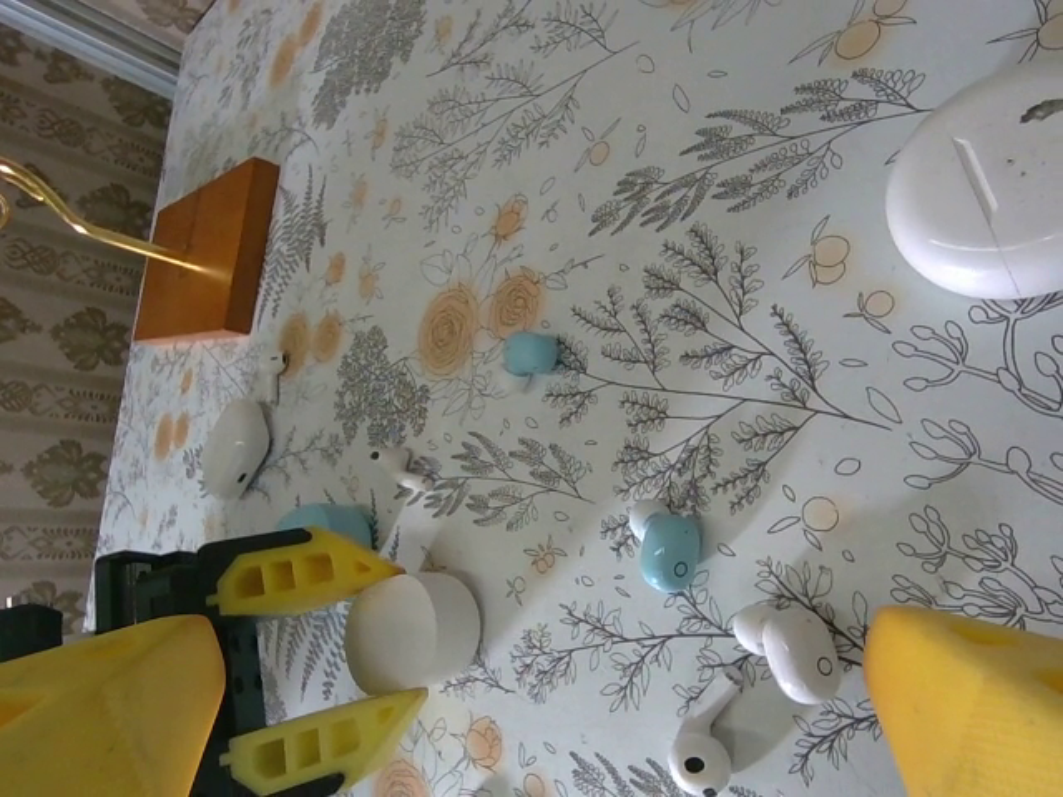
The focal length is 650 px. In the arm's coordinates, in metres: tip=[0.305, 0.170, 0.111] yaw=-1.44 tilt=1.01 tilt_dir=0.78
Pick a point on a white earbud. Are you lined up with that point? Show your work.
White earbud: at (798, 651)
Where the gripper would land if lowered straight down: (795, 620)
Error right in the image ≈ 0.001 m
Error up in the image ≈ -0.007 m
Image right, in the arm's axes = (cos(yaw), sin(yaw)) = (cos(-1.44), sin(-1.44)) = (0.130, -0.991)
Image up, in the arm's axes = (-sin(yaw), cos(yaw)) = (0.991, 0.130)
Move = error right * image right + error up * image up = 0.001 * (0.130, -0.991) + (-0.007) * (0.991, 0.130) = (-0.007, -0.002) m
Target = tip + move = (0.305, 0.170) + (-0.007, -0.002) = (0.298, 0.168) m
Length of the move = sqrt((-0.007)^2 + (-0.002)^2) = 0.007 m
Lined up (within 0.02 m)? 0.007 < 0.02, so yes
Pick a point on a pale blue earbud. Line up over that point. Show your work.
Pale blue earbud: at (671, 552)
Where the gripper would land if lowered straight down: (795, 620)
Error right in the image ≈ -0.031 m
Error up in the image ≈ 0.018 m
Image right, in the arm's axes = (cos(yaw), sin(yaw)) = (cos(-1.44), sin(-1.44)) = (0.130, -0.991)
Image up, in the arm's axes = (-sin(yaw), cos(yaw)) = (0.991, 0.130)
Move = error right * image right + error up * image up = -0.031 * (0.130, -0.991) + 0.018 * (0.991, 0.130) = (0.014, 0.033) m
Target = tip + move = (0.305, 0.170) + (0.014, 0.033) = (0.319, 0.203) m
Length of the move = sqrt(0.014^2 + 0.033^2) = 0.036 m
Lined up before the move (within 0.02 m)? 0.036 >= 0.02, so no
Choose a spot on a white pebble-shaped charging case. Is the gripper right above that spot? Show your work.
White pebble-shaped charging case: at (412, 631)
Where the gripper would land if lowered straight down: (795, 620)
Error right in the image ≈ -0.132 m
Error up in the image ≈ -0.004 m
Image right, in the arm's axes = (cos(yaw), sin(yaw)) = (cos(-1.44), sin(-1.44)) = (0.130, -0.991)
Image up, in the arm's axes = (-sin(yaw), cos(yaw)) = (0.991, 0.130)
Move = error right * image right + error up * image up = -0.132 * (0.130, -0.991) + (-0.004) * (0.991, 0.130) = (-0.021, 0.130) m
Target = tip + move = (0.305, 0.170) + (-0.021, 0.130) = (0.284, 0.300) m
Length of the move = sqrt((-0.021)^2 + 0.130^2) = 0.132 m
Lined up (within 0.02 m)? 0.132 >= 0.02, so no
